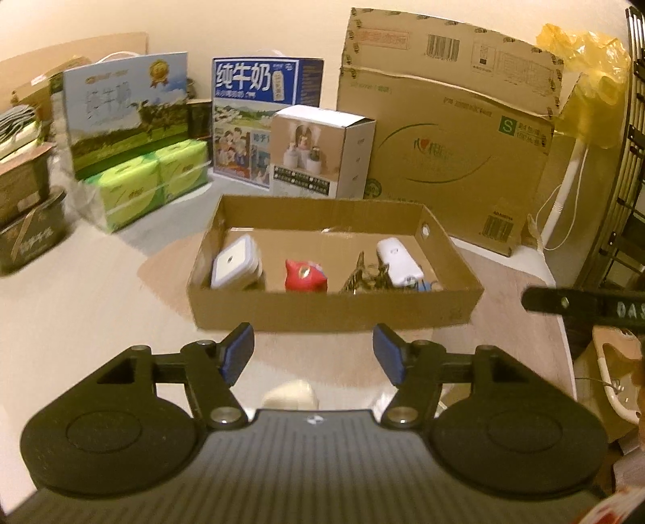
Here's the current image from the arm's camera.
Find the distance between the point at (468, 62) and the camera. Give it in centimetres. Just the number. 37
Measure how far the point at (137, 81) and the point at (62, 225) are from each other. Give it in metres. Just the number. 0.30
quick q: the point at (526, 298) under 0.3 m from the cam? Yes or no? yes
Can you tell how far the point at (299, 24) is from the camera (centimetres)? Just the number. 98
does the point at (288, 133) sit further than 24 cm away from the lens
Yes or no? yes
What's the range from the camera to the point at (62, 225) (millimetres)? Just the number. 412
